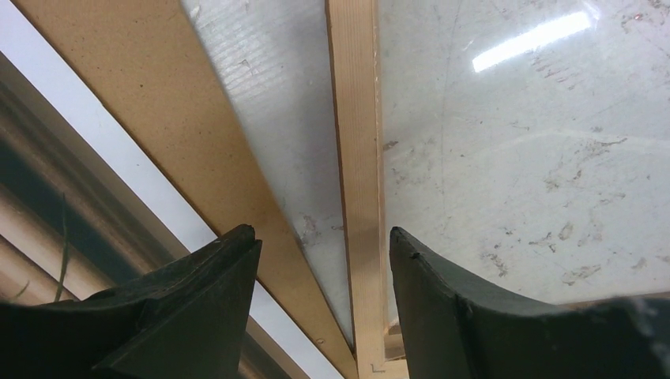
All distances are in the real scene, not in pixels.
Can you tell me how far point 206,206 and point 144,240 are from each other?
34mm

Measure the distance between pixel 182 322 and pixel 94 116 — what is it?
0.104m

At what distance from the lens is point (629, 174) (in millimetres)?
171

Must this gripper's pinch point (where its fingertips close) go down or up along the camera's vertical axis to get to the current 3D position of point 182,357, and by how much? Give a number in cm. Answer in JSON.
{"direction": "down", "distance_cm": 2.1}

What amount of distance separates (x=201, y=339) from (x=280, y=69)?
104 mm

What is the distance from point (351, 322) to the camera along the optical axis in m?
0.194

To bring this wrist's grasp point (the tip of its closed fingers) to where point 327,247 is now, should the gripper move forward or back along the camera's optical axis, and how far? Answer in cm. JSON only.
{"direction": "forward", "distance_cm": 2.5}

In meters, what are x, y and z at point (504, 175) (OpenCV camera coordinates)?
(0.084, -0.009, 0.166)

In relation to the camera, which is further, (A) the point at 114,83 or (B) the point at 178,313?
(A) the point at 114,83

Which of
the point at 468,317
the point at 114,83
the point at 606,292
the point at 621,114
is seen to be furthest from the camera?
the point at 606,292

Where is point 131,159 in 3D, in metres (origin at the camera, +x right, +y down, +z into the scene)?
(-0.085, -0.015, 0.144)

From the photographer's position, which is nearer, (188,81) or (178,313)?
(178,313)

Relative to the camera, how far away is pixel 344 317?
19.2cm

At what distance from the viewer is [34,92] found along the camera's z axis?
0.132 m

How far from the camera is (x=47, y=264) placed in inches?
6.37

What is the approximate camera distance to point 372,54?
12.3 centimetres

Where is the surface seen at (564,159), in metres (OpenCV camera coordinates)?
(0.113, -0.017, 0.165)

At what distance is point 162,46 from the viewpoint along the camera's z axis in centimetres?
13.1

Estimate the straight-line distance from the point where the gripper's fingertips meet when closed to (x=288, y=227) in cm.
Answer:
2.3

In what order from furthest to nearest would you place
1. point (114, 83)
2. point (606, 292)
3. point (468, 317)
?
point (606, 292) → point (114, 83) → point (468, 317)

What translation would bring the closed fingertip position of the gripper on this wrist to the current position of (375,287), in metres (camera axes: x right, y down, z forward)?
(0.025, 0.028, 0.013)

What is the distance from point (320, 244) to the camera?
6.83 inches

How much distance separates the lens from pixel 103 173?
5.74 inches

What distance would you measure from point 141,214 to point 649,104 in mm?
240

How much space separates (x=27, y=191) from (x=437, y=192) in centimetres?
18.5

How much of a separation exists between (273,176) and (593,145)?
0.154 metres
